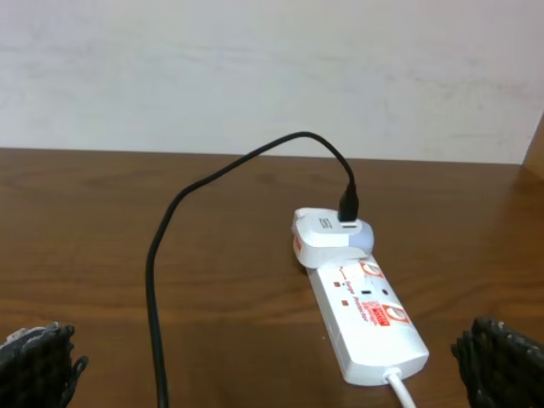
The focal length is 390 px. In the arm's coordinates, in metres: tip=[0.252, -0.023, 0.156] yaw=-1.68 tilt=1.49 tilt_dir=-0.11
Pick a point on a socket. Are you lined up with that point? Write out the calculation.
Socket: pixel (366, 308)
Going straight down, the gripper lands: below the picture
Offset right in the picture ≈ 0.090 m
Offset up in the picture ≈ 0.166 m
Picture right, in the arm's axes = (cos(yaw), sin(yaw)) = (cos(-1.68), sin(-1.68)) = (-0.109, -0.994)
Picture up, in the arm's axes = (-sin(yaw), cos(yaw)) = (0.994, -0.109)
Move = offset right × picture right + offset up × picture up = 0.090 × (-0.109, -0.994) + 0.166 × (0.994, -0.109) = (0.155, -0.108) m
Goal = tip + move = (0.252, -0.023) + (0.155, -0.108) = (0.407, -0.131) m
Length of the move = √(0.155² + (-0.108)²) = 0.189 m
Lined up (within 0.02 m)? 0.189 ≥ 0.02, so no
